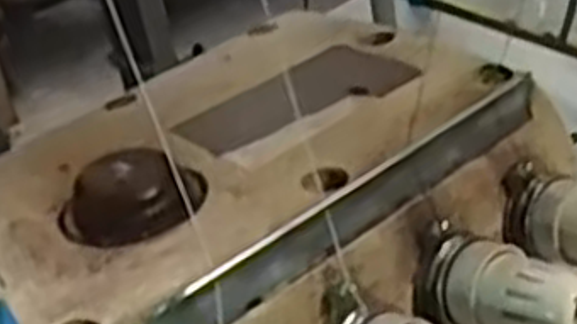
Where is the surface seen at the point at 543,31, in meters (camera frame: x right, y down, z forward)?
(0.169, -0.087, 0.739)

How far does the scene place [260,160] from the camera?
0.292m

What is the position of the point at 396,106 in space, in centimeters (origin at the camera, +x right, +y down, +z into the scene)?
(2.9, -1.5, 30.2)

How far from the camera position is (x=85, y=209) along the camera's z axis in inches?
10.95

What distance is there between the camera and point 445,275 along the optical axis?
0.914 feet

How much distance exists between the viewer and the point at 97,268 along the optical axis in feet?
0.863

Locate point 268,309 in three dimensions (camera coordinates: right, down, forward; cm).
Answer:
(-0.4, 3.4, 25.9)

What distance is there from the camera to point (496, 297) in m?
0.264

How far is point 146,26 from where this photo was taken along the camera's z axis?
1.610 meters

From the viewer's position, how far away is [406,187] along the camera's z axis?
11.11 inches

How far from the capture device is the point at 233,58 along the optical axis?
35.8 cm

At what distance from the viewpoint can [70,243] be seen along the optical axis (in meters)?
0.274
